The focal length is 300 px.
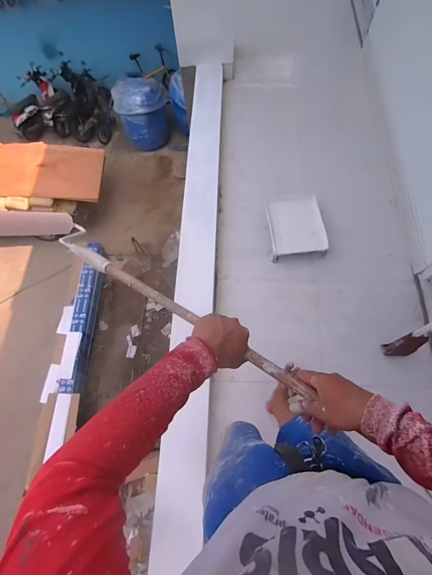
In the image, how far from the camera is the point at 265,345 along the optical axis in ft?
4.818

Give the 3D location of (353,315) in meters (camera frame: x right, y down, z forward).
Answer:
(0.637, 0.129, 1.377)

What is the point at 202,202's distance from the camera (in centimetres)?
154.5

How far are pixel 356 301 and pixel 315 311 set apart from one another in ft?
0.640

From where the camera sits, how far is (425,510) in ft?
1.003

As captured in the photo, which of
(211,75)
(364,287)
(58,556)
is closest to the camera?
(58,556)

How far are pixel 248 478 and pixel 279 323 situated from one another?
1036 millimetres

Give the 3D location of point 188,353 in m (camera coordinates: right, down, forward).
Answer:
(-0.039, 0.095, 0.425)

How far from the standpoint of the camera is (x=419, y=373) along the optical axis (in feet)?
4.166

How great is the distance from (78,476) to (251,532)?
0.160 meters

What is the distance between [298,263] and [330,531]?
51.99 inches

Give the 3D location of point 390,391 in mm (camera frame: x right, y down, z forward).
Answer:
(739, 442, 1267)

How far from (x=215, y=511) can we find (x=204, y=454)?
29.11 inches

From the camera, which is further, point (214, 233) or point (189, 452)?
point (214, 233)

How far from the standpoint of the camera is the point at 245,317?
1.498 meters

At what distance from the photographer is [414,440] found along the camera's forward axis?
35.2 cm

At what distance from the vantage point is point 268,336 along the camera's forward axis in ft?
4.823

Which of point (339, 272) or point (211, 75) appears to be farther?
point (211, 75)

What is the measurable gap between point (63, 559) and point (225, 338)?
12.10 inches

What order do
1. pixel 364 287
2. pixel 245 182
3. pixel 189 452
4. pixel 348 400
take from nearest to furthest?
pixel 348 400, pixel 189 452, pixel 364 287, pixel 245 182

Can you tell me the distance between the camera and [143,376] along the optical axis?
1.273 ft

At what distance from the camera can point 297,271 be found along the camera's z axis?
146.6 centimetres

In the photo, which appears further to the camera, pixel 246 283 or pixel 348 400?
pixel 246 283
